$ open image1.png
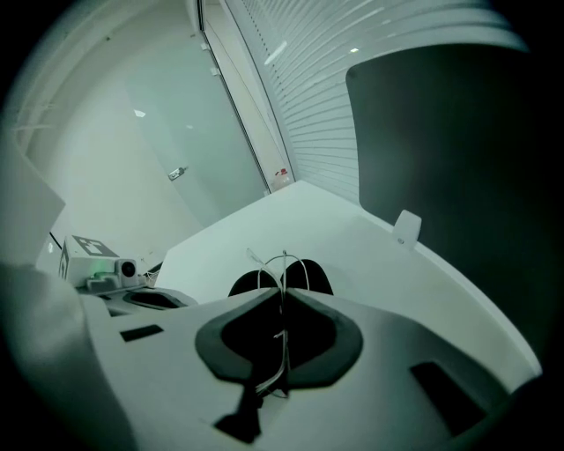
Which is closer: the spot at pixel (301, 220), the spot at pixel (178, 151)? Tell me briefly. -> The spot at pixel (301, 220) is closer to the camera.
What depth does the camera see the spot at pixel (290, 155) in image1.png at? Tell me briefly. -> That's 45.7 cm.
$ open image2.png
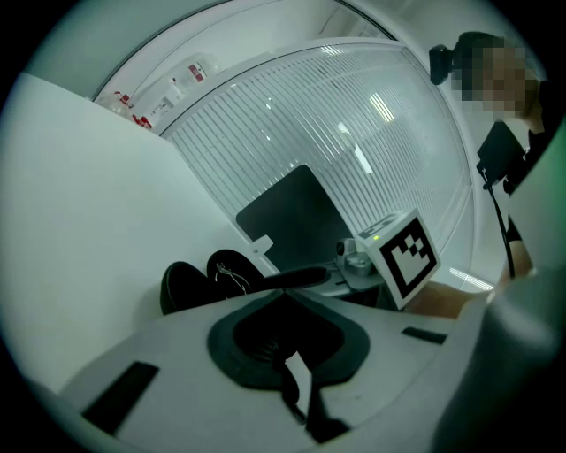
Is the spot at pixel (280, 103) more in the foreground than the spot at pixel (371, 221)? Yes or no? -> yes
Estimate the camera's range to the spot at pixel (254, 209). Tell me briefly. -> The spot at pixel (254, 209) sits about 31.4 cm away.
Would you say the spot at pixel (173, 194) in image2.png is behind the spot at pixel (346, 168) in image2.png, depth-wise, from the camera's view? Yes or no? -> no
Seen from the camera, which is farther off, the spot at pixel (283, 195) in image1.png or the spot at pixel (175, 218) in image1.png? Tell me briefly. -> That's the spot at pixel (175, 218) in image1.png.
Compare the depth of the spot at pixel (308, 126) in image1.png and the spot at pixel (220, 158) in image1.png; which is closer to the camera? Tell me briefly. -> The spot at pixel (308, 126) in image1.png is closest.
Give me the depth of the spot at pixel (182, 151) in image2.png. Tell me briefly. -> Approximately 29.3 cm.
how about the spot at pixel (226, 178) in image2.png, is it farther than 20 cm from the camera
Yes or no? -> yes
